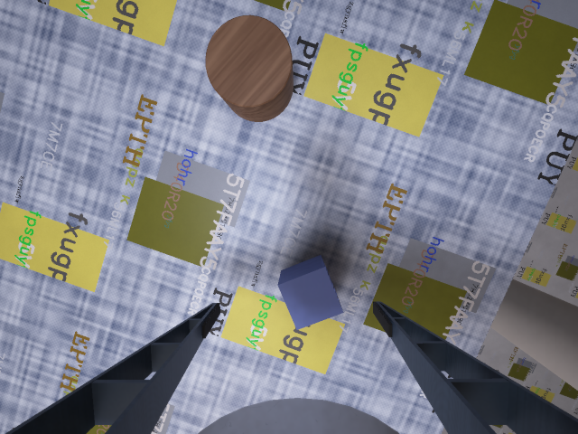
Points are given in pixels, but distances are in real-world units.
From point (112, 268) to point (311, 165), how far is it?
18.4cm

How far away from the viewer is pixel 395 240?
0.722 ft

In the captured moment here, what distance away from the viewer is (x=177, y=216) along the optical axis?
0.225m

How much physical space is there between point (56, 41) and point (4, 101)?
6.5 centimetres

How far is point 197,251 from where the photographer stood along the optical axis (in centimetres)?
22.7

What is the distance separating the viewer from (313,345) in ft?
0.760

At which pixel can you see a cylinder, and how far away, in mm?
[251,67], 171 mm

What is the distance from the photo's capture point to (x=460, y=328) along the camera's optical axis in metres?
0.225

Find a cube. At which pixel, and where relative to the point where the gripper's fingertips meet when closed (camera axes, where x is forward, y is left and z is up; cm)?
[309, 292], offset (3.1, -1.0, 0.0)

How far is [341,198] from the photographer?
8.59 inches

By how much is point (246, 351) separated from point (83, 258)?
156mm

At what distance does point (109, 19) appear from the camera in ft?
0.692

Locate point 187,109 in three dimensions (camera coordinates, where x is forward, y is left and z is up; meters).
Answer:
(0.216, 0.079, 0.083)

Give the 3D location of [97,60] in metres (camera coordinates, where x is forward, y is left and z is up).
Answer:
(0.214, 0.148, 0.121)

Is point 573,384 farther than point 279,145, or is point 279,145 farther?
point 573,384

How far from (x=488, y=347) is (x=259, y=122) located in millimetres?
1182

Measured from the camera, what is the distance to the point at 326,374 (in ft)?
0.767

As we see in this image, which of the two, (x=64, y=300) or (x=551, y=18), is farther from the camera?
(x=64, y=300)
